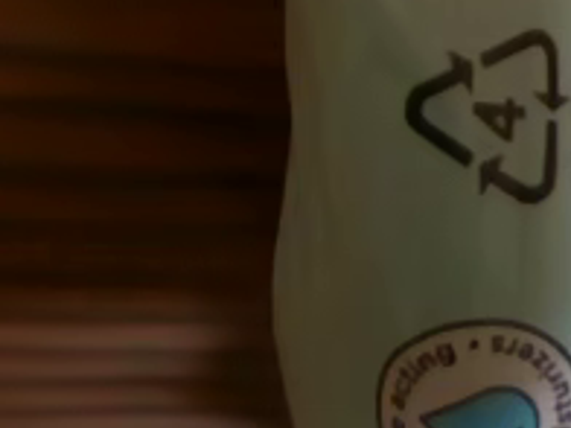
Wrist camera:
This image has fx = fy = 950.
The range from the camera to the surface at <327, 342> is 70 millimeters.
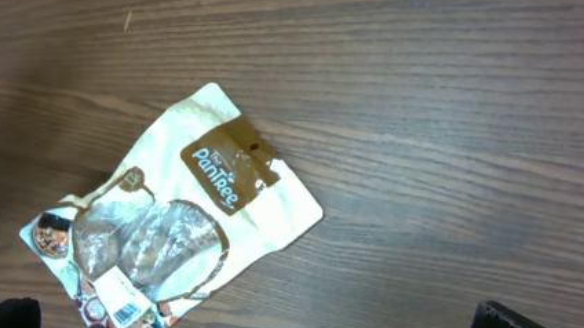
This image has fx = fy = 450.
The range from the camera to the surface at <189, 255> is 363 millimeters.
